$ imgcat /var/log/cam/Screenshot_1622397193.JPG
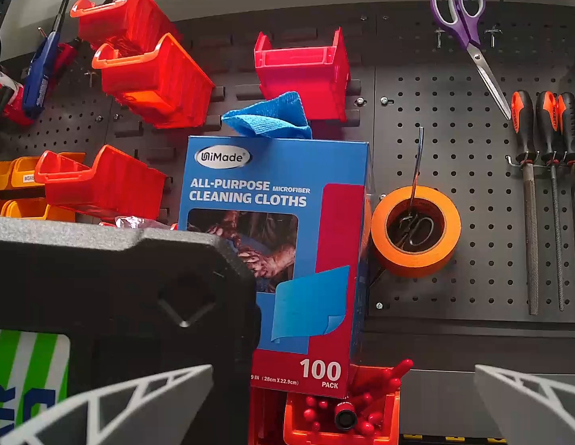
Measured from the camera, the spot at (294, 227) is 364mm away.
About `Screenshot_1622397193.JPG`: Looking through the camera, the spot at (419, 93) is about 570mm away.
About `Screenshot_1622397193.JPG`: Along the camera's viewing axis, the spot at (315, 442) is 323mm out.
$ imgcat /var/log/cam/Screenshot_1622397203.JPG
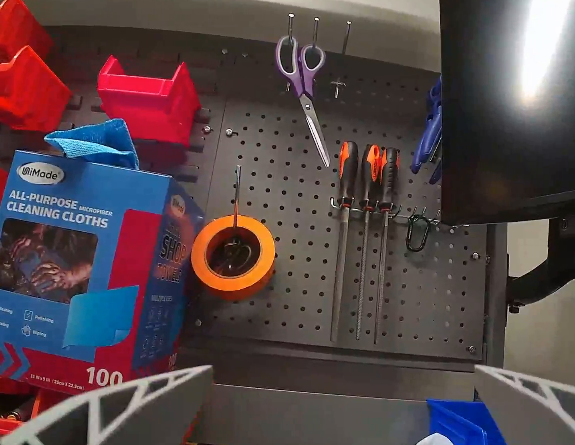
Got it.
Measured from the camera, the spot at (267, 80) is 680mm away.
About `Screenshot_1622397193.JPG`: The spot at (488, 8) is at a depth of 574mm.
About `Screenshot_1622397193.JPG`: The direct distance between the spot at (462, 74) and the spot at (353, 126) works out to 181mm.
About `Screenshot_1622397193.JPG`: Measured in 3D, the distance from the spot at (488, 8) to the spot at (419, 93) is 192mm.
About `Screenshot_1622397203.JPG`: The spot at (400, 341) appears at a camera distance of 559mm.
